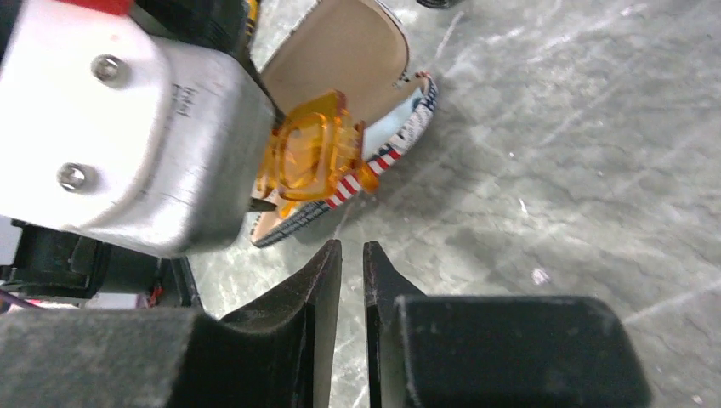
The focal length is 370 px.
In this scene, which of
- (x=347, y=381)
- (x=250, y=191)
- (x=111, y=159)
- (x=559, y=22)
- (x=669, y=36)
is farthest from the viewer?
(x=347, y=381)

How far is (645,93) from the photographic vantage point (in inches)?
5.27

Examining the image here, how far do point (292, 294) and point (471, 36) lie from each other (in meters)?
0.171

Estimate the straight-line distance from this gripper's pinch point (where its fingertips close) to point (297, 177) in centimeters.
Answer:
5.0

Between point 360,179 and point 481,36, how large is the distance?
10.6cm

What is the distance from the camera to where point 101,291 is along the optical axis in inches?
15.39

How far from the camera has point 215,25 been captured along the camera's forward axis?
70 millimetres

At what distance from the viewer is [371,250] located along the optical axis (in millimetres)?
128

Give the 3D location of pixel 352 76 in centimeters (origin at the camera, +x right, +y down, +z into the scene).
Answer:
(-0.8, -6.8, 20.0)

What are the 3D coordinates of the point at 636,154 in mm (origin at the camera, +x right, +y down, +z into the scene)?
(97, -17, 132)

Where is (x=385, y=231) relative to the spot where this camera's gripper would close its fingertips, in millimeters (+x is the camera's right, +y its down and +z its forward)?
(16, -2, 61)

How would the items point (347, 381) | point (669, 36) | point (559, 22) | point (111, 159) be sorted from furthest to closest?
point (347, 381)
point (559, 22)
point (669, 36)
point (111, 159)

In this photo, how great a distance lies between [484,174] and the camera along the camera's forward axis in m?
0.174

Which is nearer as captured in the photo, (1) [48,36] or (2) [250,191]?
(1) [48,36]

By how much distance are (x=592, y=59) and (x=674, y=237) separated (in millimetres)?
77

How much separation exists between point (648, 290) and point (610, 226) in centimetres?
2.4

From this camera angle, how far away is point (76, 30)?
6.6cm

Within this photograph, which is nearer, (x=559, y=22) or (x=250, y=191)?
(x=250, y=191)

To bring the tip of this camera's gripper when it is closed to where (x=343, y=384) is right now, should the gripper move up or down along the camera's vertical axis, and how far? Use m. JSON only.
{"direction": "down", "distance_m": 0.084}

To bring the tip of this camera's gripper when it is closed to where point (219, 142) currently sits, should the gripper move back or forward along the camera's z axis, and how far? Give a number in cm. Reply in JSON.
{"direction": "back", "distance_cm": 7.9}

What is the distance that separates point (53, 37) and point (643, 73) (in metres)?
0.175

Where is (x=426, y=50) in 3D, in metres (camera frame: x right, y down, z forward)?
(0.035, -0.090, 0.219)

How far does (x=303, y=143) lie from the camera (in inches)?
6.91

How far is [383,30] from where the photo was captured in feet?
0.595

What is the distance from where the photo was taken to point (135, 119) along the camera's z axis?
0.065 m

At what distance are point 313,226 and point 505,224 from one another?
140mm

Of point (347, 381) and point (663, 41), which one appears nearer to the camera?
point (663, 41)
